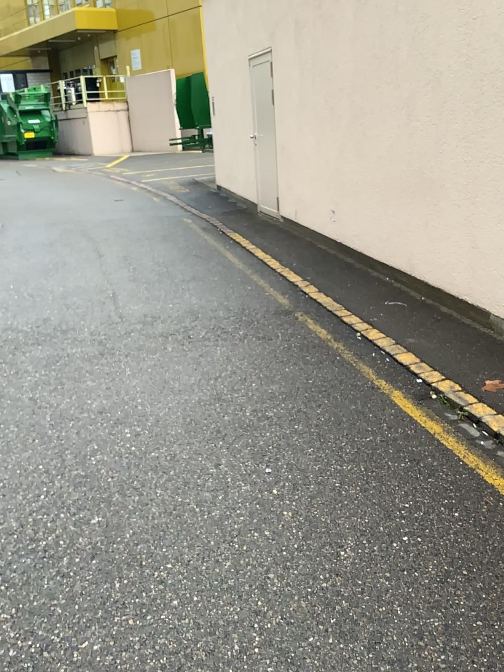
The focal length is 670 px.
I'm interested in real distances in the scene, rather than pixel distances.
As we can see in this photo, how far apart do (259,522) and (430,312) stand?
2.79 meters

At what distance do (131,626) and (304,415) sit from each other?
166 cm

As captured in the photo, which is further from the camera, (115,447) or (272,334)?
(272,334)

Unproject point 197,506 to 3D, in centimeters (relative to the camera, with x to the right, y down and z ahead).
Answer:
(-23, 71, 281)

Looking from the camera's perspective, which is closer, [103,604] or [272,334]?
[103,604]

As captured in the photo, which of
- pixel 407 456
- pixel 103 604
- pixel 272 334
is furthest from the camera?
pixel 272 334

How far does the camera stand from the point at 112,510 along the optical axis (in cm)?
279

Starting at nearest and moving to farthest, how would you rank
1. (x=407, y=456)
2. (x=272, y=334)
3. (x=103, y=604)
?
(x=103, y=604) → (x=407, y=456) → (x=272, y=334)

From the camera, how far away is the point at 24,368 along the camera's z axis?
14.2 ft

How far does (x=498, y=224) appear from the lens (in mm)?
4250

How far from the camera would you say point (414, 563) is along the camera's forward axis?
2.43 meters

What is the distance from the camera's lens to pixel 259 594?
229 centimetres

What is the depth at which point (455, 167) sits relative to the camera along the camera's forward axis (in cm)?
463

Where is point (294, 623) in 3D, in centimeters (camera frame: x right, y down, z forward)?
(14, 92, 216)

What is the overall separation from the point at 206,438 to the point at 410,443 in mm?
1004

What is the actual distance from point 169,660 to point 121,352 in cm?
273

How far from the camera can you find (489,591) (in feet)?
7.50

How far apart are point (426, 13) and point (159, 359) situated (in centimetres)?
308

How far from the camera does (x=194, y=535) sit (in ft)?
8.60

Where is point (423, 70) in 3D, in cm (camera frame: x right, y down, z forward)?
(125, -194, 487)

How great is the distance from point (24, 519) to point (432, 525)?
164 centimetres

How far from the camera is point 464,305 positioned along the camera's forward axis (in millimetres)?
4894
